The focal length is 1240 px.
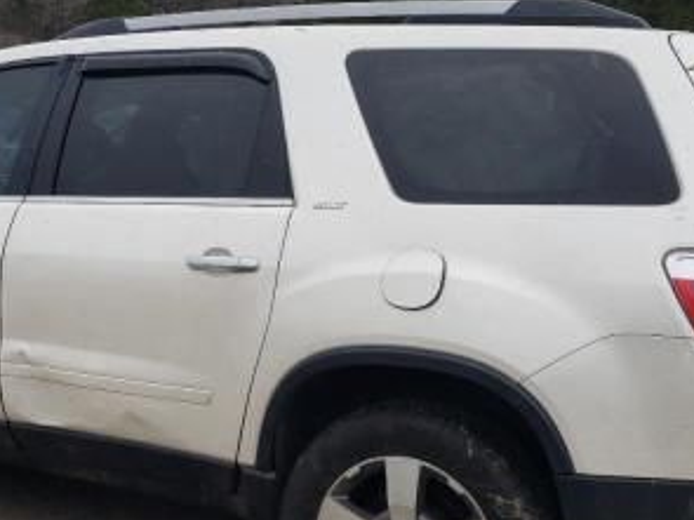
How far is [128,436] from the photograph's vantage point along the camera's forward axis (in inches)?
147

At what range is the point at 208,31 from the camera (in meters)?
3.88

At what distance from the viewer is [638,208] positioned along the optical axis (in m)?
3.08

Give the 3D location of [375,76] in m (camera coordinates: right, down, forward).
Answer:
(0.08, -0.51, 3.55)

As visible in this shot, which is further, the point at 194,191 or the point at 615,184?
the point at 194,191

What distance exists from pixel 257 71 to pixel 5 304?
1101 mm

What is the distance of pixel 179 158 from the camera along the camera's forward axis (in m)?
3.78

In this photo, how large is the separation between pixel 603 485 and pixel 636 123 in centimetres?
91

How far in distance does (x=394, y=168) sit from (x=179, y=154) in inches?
29.4

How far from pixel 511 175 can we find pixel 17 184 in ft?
5.58

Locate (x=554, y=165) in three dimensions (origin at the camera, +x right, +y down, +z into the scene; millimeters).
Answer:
(526, -237, 3239)

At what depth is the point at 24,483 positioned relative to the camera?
501cm

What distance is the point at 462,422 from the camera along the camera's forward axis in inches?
127

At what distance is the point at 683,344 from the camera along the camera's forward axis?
9.65ft

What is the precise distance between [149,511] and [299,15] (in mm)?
2078

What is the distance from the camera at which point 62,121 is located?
4.04 metres

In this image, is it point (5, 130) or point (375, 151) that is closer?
point (375, 151)

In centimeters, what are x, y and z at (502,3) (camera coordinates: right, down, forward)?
(44, -72, 361)

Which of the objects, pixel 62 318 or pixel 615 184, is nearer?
pixel 615 184

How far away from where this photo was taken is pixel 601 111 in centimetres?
324

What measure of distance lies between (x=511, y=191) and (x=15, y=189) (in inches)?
67.6
